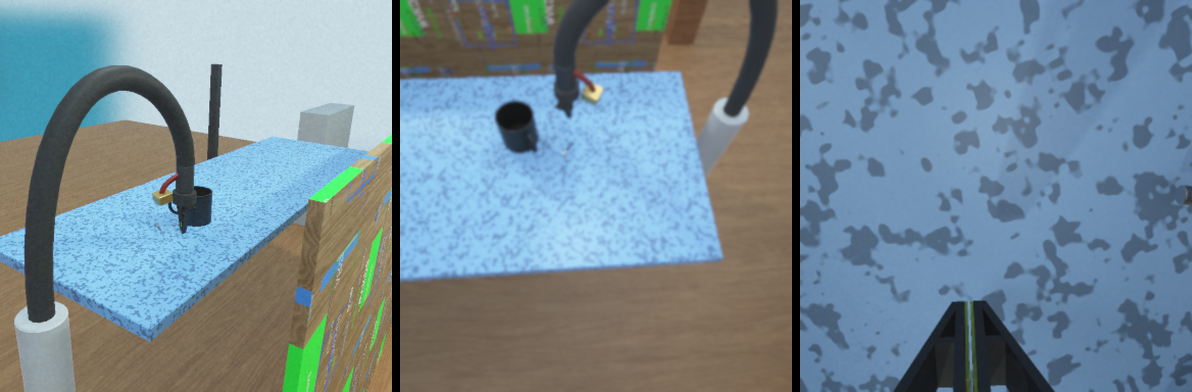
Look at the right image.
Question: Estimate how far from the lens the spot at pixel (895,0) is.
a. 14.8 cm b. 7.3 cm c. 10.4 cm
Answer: c

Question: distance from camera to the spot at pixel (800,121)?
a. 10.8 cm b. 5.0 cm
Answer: a

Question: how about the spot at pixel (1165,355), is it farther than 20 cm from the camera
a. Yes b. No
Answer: b

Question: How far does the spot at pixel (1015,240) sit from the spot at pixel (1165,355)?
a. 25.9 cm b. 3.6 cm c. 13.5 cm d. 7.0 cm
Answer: d

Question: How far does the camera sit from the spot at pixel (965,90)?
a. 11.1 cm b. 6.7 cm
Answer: a

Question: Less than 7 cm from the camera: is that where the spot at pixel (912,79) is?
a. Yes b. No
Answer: b

